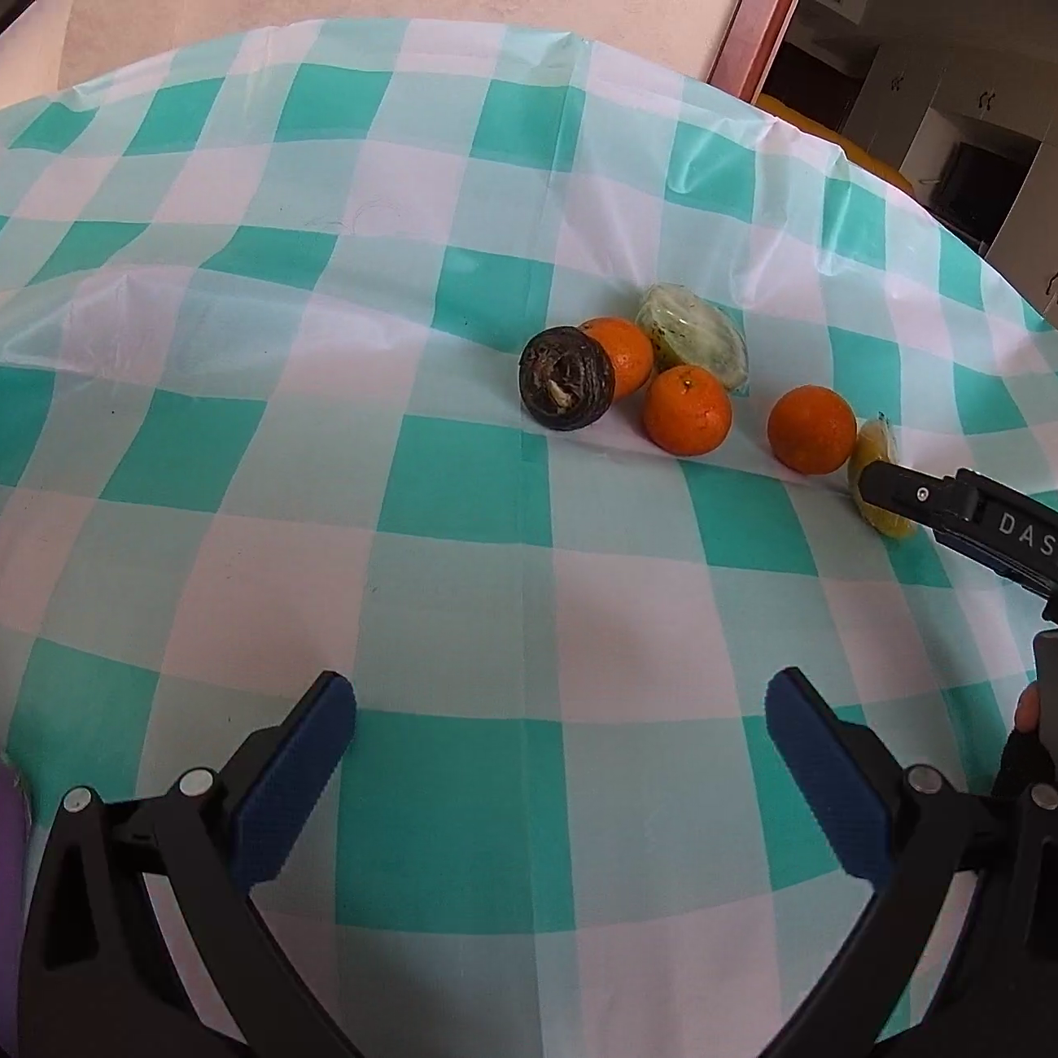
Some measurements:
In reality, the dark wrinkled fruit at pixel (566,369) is 3.6 centimetres wide.
